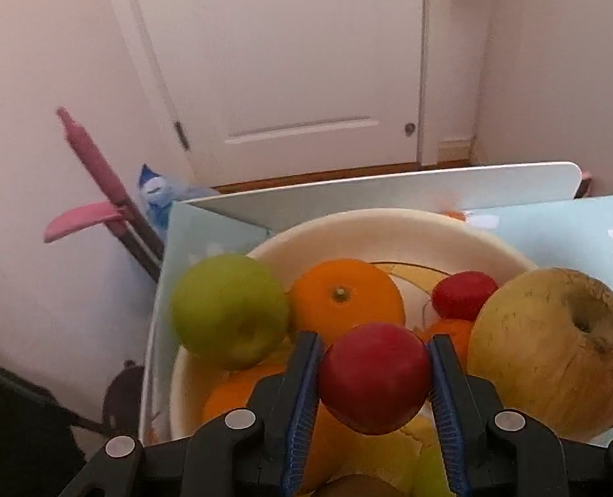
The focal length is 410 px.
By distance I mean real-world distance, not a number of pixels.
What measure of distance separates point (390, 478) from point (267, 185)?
1282 mm

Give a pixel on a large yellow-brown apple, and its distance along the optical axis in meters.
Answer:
(561, 349), 0.105 meters

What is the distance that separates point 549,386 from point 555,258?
0.495 ft

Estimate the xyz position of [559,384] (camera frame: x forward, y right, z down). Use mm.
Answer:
(101, 75, 43)

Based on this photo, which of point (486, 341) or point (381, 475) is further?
point (381, 475)

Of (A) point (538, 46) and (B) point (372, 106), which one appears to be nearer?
(A) point (538, 46)

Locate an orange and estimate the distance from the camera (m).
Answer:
[347, 299], 0.177 m

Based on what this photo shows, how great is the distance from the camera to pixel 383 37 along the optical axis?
3.210ft

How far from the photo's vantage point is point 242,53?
1016 mm

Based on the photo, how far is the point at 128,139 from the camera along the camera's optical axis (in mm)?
999

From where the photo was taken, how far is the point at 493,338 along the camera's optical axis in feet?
0.404

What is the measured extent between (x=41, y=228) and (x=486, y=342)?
2.535ft

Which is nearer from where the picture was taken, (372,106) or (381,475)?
(381,475)

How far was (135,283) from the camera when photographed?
993mm

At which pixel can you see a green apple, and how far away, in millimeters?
[229,311], 158 millimeters

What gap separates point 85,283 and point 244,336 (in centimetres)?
76.1

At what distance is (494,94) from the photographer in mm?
1003

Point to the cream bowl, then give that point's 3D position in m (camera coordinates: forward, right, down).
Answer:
[379, 227], at (0.225, 0.041, -0.012)

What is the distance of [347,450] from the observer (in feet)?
0.525

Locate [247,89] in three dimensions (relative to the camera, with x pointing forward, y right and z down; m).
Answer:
(1.112, -0.183, -0.456)

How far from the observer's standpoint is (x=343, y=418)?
0.098 m

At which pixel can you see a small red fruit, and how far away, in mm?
[374,385], 94 mm
